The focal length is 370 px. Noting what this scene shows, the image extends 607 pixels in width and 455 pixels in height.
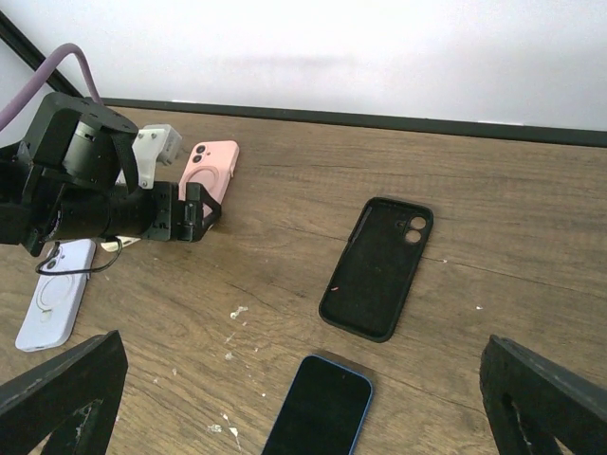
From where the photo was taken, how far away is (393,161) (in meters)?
0.451

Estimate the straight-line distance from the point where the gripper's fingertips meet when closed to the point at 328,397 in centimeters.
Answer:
25.8

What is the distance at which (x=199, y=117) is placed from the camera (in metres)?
0.625

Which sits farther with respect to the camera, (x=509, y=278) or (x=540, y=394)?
(x=509, y=278)

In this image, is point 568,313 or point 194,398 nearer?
point 568,313

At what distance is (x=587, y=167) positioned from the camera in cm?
37.3

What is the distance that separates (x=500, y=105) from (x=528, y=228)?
0.164m

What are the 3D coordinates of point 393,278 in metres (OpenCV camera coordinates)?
(0.091, 0.051, 0.368)

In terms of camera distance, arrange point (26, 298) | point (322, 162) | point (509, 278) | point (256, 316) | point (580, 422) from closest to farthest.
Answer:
point (580, 422) < point (509, 278) < point (256, 316) < point (322, 162) < point (26, 298)

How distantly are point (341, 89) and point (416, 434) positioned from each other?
1.373 ft

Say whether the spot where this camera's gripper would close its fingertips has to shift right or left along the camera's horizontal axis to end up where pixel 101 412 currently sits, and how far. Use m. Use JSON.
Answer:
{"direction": "left", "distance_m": 0.048}

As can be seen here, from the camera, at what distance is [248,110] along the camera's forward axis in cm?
60.9

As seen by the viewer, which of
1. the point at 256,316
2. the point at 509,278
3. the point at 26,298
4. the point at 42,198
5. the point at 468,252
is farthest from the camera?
the point at 26,298

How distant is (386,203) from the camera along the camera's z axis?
0.415 metres

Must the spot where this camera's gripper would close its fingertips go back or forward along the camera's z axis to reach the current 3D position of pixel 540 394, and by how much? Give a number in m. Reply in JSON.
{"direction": "back", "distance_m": 0.024}

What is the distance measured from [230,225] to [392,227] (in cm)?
20.4

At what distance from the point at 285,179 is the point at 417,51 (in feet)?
0.712

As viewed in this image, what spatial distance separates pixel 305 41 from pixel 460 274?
335 millimetres

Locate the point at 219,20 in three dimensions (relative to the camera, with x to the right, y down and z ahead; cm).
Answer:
(-11.0, -27.7, 49.0)

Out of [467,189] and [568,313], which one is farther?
[467,189]

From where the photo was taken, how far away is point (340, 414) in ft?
1.032

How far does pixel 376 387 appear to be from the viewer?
32.5cm

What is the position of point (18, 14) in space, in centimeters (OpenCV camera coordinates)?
(-51.6, -38.8, 66.9)

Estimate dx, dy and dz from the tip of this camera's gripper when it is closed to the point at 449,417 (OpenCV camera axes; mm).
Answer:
(118, 120, 201)

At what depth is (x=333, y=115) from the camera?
545mm

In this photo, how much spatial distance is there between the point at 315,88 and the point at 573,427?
520mm

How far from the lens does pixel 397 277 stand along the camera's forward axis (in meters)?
0.367
